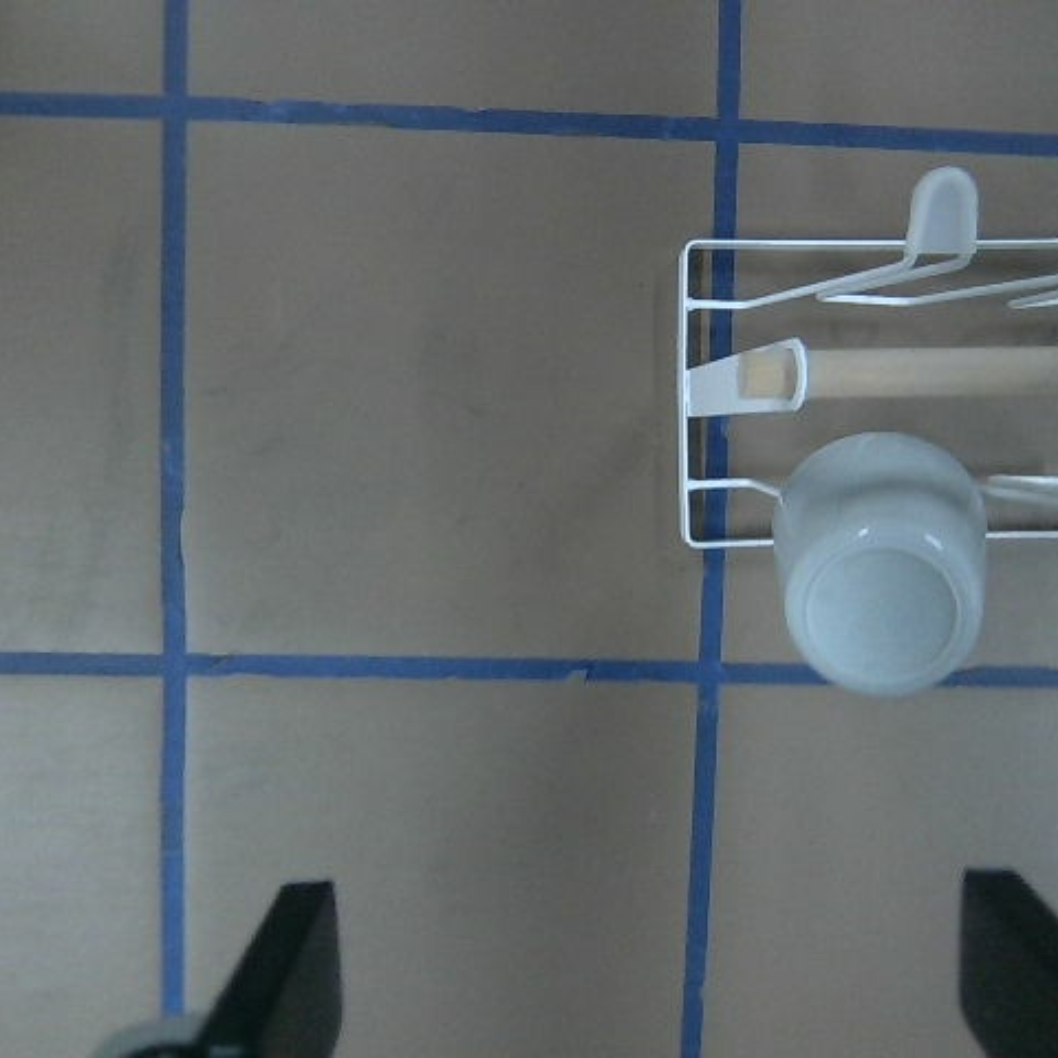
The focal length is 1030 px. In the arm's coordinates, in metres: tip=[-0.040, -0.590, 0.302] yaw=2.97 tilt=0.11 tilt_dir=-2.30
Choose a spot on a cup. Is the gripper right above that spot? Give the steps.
Cup: at (878, 519)
Where the gripper would land: (556, 649)
Error right in the picture ≈ 0.091 m
Error up in the picture ≈ 0.056 m
Picture right, in the arm's axes = (cos(yaw), sin(yaw)) = (cos(2.97), sin(2.97)) = (-0.985, 0.171)
Picture up, in the arm's axes = (-sin(yaw), cos(yaw)) = (-0.171, -0.985)
Move = error right · picture right + error up · picture up = 0.091 · (-0.985, 0.171) + 0.056 · (-0.171, -0.985) = (-0.099, -0.040) m
New position = tip + move = (-0.040, -0.590) + (-0.099, -0.040) = (-0.139, -0.630) m
Length of the move = √((-0.099)² + (-0.040)²) = 0.107 m
Lined up (within 0.02 m)? 0.107 ≥ 0.02, so no
